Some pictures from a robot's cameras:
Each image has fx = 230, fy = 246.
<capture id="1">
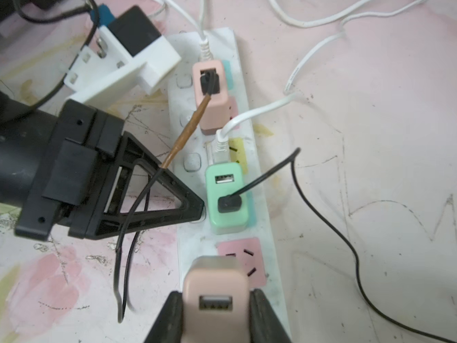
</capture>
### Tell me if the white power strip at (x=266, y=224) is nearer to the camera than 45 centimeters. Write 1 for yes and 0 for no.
1

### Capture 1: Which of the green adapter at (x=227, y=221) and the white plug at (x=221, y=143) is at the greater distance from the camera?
The white plug

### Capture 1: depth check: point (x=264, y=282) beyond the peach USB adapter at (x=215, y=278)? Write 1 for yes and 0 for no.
1

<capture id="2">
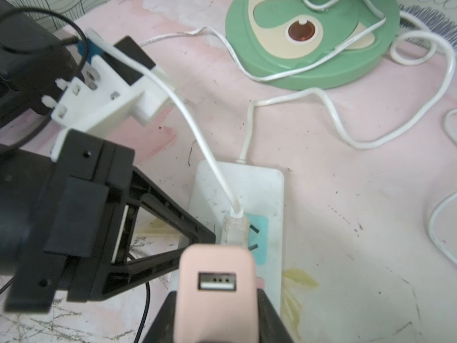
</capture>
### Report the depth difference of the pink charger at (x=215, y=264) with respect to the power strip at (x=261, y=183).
-15.1 centimeters

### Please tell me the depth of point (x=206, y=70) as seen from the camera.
30.6 centimeters

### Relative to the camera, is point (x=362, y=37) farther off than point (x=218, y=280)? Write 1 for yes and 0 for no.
1

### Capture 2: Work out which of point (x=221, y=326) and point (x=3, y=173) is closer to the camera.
Point (x=221, y=326)

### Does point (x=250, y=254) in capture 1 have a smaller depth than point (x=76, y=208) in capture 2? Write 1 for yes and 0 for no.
0

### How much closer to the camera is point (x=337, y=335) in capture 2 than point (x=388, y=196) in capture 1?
5.9 centimeters

